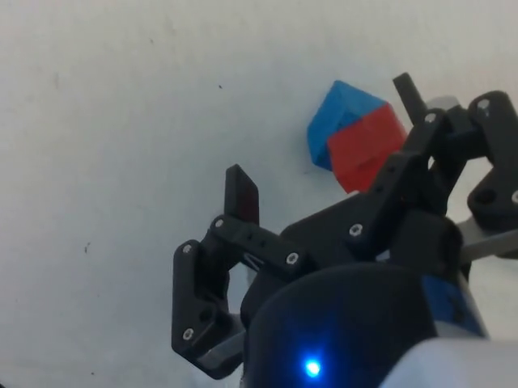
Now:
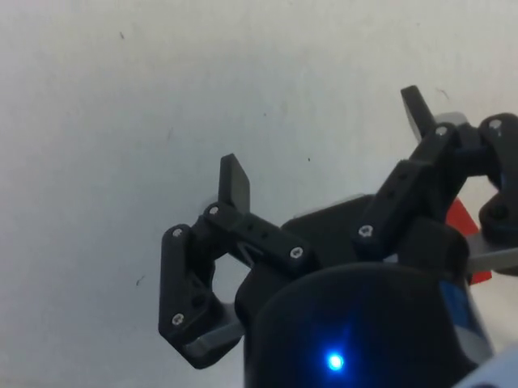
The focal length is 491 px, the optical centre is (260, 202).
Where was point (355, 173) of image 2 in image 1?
[280, 95]
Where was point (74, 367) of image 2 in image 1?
[56, 341]
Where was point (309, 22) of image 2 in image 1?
out of view
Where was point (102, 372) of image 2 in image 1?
[84, 344]
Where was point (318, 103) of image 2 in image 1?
[209, 17]
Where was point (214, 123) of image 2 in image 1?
[101, 61]
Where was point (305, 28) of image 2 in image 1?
out of view
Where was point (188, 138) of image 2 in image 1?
[78, 84]
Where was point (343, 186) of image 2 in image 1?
[270, 113]
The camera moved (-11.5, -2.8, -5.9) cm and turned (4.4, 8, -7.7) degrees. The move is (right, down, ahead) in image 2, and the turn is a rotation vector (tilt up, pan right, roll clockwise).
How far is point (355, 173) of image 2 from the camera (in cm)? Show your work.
Match in image 1: (280, 95)
Lens distortion: small
Without the rotation = (280, 95) rotated by (-4.4, -8, 7.7) degrees = (223, 133)
Shift in x = 223 − 355 = -132 px
Pixels from centre = 223 − 260 = -37 px
Depth = (focal length × move right − pixels from centre × move ahead) ÷ shift = (491 × (-11.5) − (-37) × (-5.9)) ÷ (-132) = (-5646.5 − 218.3) ÷ (-132) = -5864.8 ÷ (-132) = 44.4 cm
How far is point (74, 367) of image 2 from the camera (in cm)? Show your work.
Match in image 1: (56, 341)
Lens distortion: small
Without the rotation = (56, 341) rotated by (-4.4, -8, 7.7) degrees = (-58, 358)
Shift in x = -58 − 74 = -132 px
Pixels from centre = -58 − 260 = -318 px
Depth = (focal length × move right − pixels from centre × move ahead) ÷ shift = (491 × (-11.5) − (-318) × (-5.9)) ÷ (-132) = (-5646.5 − 1876.2) ÷ (-132) = -7522.7 ÷ (-132) = 57.0 cm
